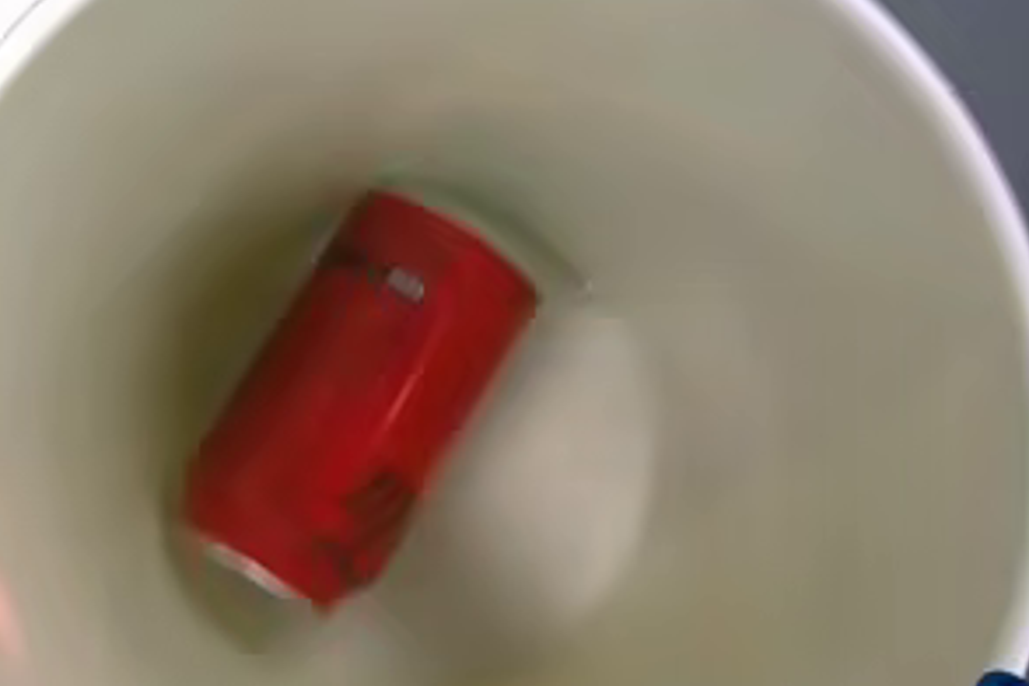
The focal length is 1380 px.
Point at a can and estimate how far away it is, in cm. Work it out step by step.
Position in the image: (323, 453)
Edge pixels: (267, 341), (448, 448)
Size in the image = sqrt((448 - 267)^2 + (448 - 341)^2) = 210 px
Physical size: about 6.0 cm
Distance from the camera = focal length * physical size / size in the image = 1380 * 6.0 / 210 = 39.4 cm
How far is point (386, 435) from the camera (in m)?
0.38
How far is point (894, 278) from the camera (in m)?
0.28
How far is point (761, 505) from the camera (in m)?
0.35
